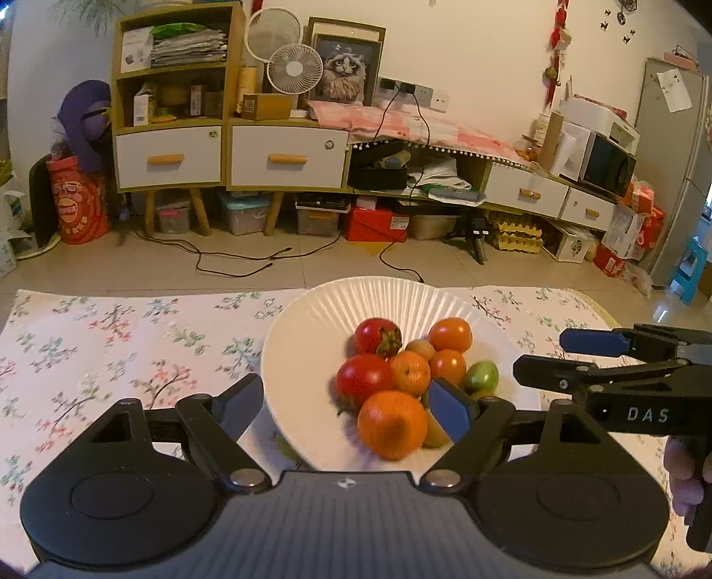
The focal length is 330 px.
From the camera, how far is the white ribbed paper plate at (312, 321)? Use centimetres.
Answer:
Roughly 25.7 cm.
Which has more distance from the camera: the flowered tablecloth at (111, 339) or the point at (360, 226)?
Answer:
The point at (360, 226).
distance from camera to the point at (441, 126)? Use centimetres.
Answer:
Roughly 100.7 cm.
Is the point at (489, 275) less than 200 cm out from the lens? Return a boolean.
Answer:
True
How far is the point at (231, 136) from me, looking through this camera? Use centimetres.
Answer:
Roughly 84.5 cm.
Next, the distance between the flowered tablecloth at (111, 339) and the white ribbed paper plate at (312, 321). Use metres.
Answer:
Roughly 0.185 m.
